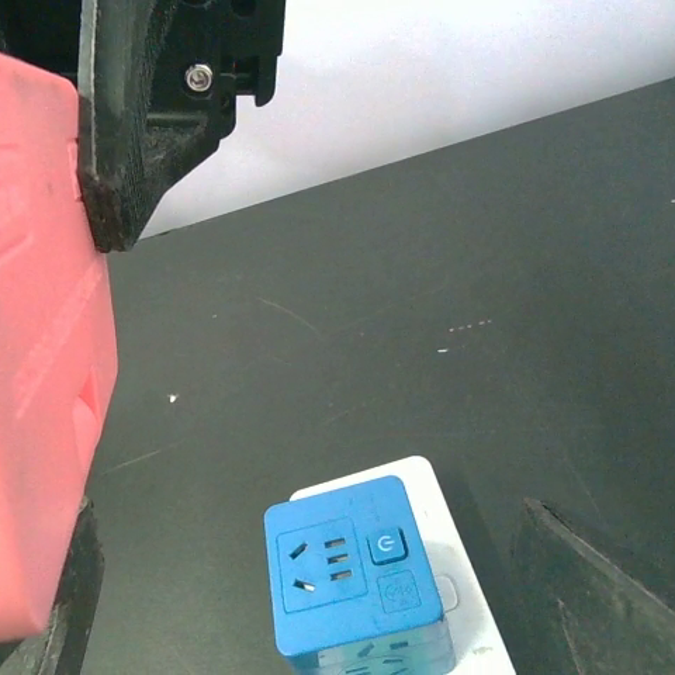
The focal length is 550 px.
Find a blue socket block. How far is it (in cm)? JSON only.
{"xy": [357, 611], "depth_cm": 19.0}
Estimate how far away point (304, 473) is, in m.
0.340
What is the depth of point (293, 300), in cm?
46.4
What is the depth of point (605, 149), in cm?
49.4
